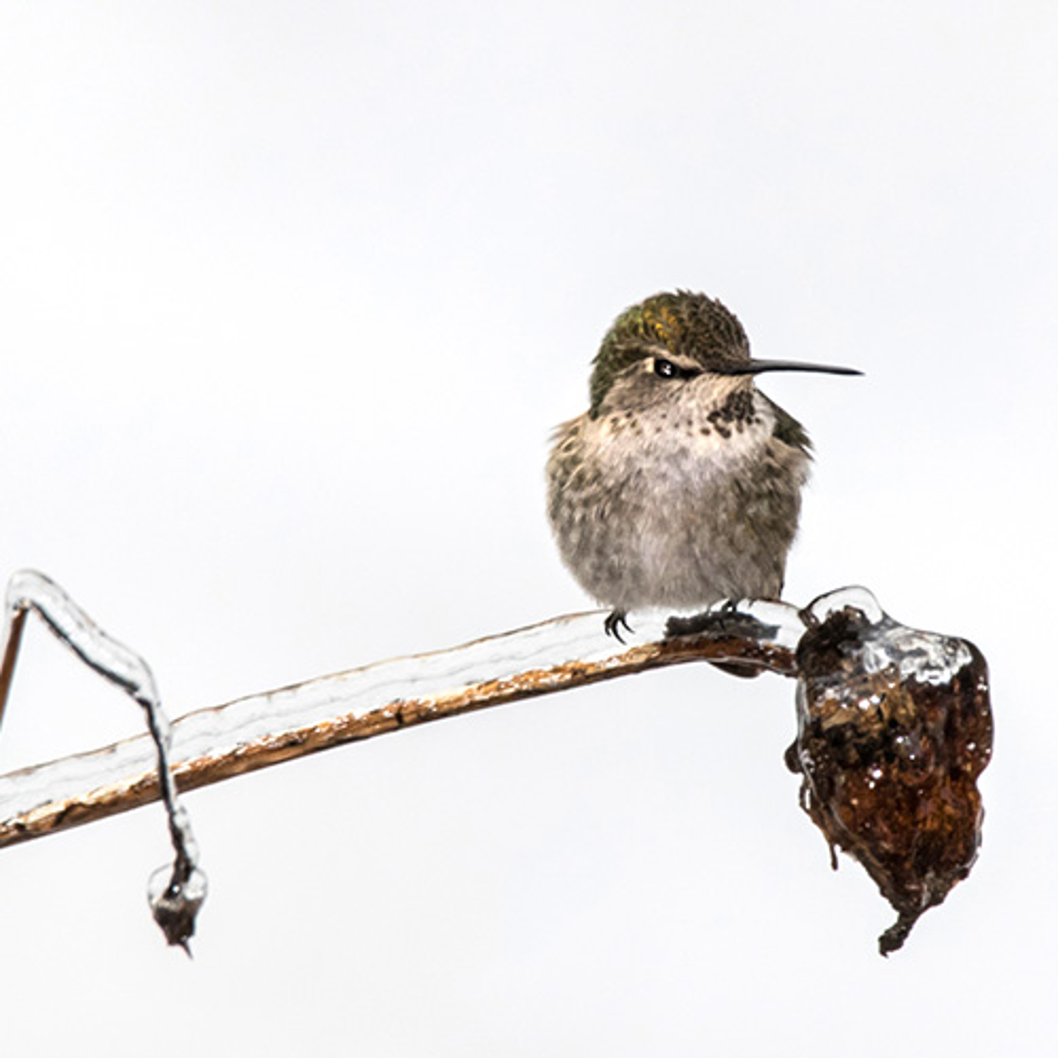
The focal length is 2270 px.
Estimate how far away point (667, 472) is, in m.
0.291
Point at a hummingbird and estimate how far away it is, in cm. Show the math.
Location: (678, 464)
Opposite edges: (665, 604), (695, 295)
Apparent span = √((695 - 665)² + (604 - 295)²) = 310 px
Actual span ≈ 4.0 cm
Distance = focal length · actual span / apparent span = 2270 · 4.0 / 310 = 29.3 cm
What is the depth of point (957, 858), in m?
0.199
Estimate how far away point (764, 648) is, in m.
0.213
